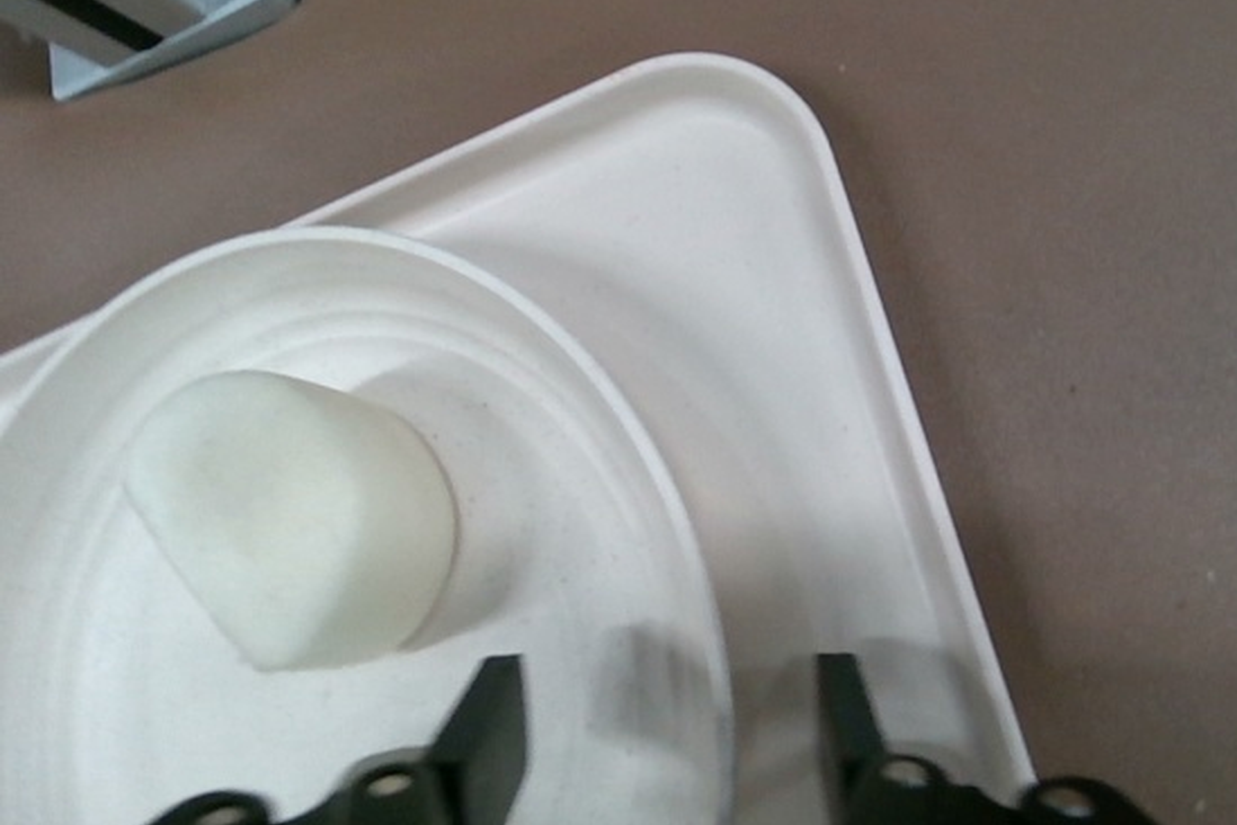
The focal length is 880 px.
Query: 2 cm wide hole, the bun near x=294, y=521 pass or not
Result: No.
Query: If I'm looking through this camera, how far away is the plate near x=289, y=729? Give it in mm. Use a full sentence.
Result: From where the picture was taken, the plate near x=289, y=729 is about 193 mm away.
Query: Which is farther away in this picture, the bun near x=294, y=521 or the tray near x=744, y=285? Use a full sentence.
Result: Of the bun near x=294, y=521 and the tray near x=744, y=285, the more distant from the viewpoint is the tray.
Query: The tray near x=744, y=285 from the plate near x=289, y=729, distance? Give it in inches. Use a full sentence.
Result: A straight line from the tray near x=744, y=285 to the plate near x=289, y=729 would be 5.6 in long.
